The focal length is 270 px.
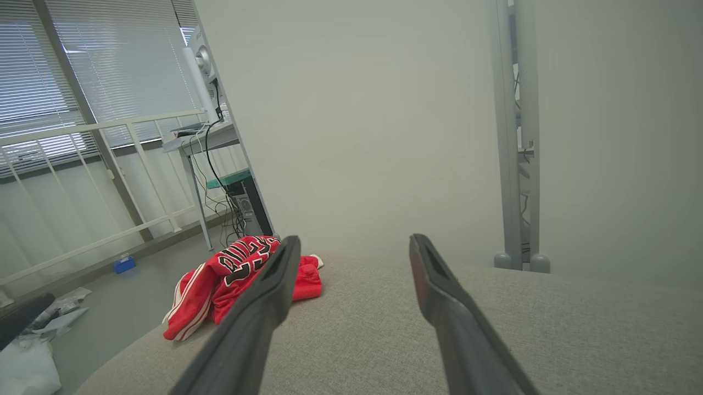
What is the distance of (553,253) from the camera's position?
1.916ft

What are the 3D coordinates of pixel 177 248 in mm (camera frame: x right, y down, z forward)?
(-1440, 243, 2217)

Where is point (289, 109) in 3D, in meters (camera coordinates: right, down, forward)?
(-0.205, -0.355, 0.881)

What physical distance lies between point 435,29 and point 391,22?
0.106 m

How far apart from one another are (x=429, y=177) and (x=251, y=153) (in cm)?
75.9

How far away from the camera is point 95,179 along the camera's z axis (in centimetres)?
205.4

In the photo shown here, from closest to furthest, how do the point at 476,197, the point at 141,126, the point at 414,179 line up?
the point at 476,197
the point at 414,179
the point at 141,126

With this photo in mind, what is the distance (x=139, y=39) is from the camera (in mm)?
2137

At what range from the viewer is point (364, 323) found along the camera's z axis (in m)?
0.333

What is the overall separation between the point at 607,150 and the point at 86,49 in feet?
10.052

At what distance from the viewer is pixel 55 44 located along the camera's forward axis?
178.3 cm

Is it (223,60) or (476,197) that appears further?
(223,60)

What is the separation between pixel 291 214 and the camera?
110.8cm

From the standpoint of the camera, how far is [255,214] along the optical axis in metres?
1.984

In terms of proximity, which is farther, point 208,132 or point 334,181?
point 208,132

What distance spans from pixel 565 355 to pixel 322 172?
2.555ft

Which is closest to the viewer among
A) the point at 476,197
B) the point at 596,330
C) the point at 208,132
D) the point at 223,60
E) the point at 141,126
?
the point at 596,330

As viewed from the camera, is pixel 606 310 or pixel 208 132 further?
pixel 208 132

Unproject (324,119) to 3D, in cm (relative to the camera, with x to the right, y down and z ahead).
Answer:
(-8.4, -29.8, 80.9)

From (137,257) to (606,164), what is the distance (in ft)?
9.024

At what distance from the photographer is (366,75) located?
0.674 metres

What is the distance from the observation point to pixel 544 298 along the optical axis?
315mm

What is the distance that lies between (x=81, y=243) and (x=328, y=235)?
2248mm
